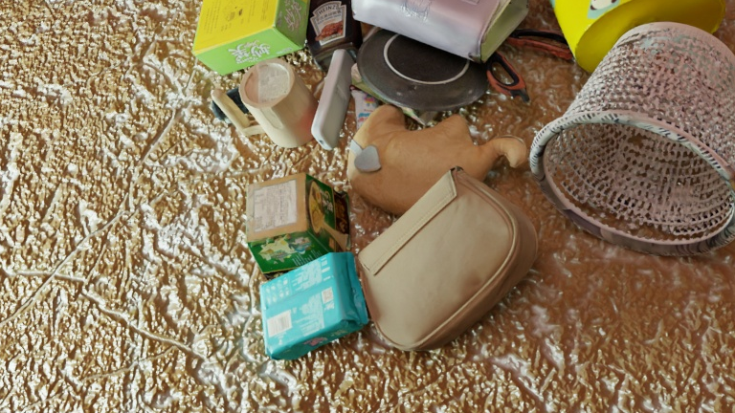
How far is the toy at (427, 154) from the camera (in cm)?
107.4
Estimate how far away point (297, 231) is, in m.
1.02
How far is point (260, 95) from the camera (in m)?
1.14
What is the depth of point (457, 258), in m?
0.94
